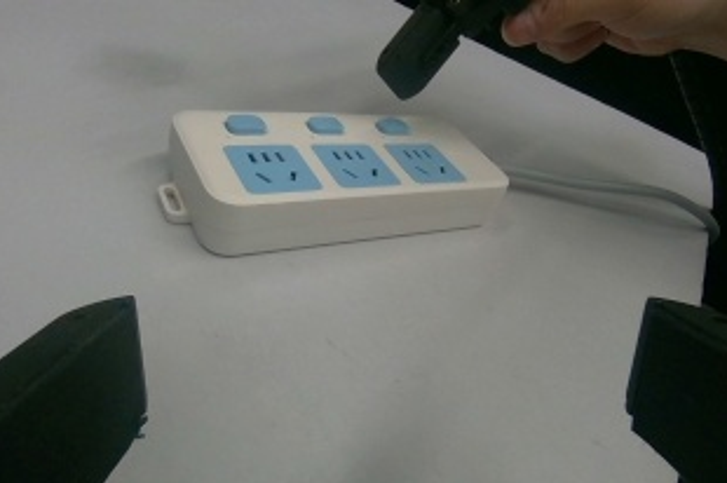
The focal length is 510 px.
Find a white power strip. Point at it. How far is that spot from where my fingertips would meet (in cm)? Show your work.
Where the fingertips would meet: pixel (384, 310), depth ≈ 11.2 cm
White power strip: pixel (294, 181), depth ≈ 21.4 cm
Ahead = object depth − fingertip depth = 21.4 − 11.2 = 10.2 cm
Right of the fingertips ≈ -2.8 cm
Down from the fingertips ≈ -4.8 cm
Total distance = √(ahead² + right² + down²) = √(10.2² + (-2.8)² + (-4.8)²) = 11.6 cm
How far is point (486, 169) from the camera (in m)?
0.27
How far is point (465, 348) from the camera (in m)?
0.21
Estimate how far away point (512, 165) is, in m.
0.35
